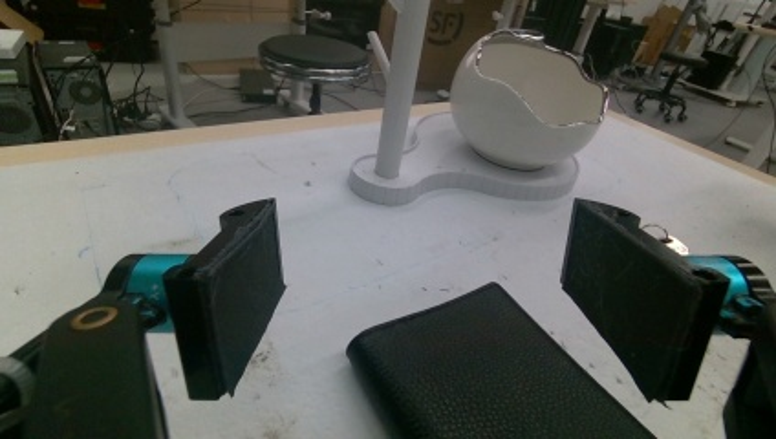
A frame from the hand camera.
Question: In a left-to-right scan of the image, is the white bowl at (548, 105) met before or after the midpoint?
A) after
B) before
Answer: A

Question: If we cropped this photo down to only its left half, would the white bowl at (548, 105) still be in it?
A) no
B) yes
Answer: A

